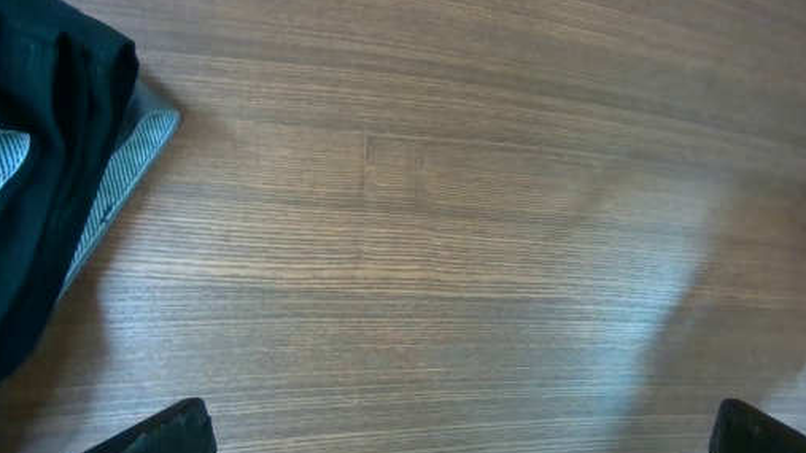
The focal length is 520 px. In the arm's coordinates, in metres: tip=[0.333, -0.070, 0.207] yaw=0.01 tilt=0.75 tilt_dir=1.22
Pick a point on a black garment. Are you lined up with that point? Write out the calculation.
Black garment: pixel (50, 64)
Going straight down, the gripper lands at: (344, 386)
Offset right in the image ≈ -0.134 m
Offset up in the image ≈ 0.128 m
Image right, in the arm's axes = (cos(yaw), sin(yaw)) = (cos(0.01), sin(0.01)) = (1.000, 0.010)
Image up, in the arm's axes = (-sin(yaw), cos(yaw)) = (-0.010, 1.000)
Move = offset right × image right + offset up × image up = -0.134 × (1.000, 0.010) + 0.128 × (-0.010, 1.000) = (-0.135, 0.127) m
New position = tip + move = (0.333, -0.070) + (-0.135, 0.127) = (0.198, 0.057) m
Length of the move = √((-0.135)² + 0.127²) = 0.185 m
Lined up (within 0.02 m)? 0.185 ≥ 0.02, so no
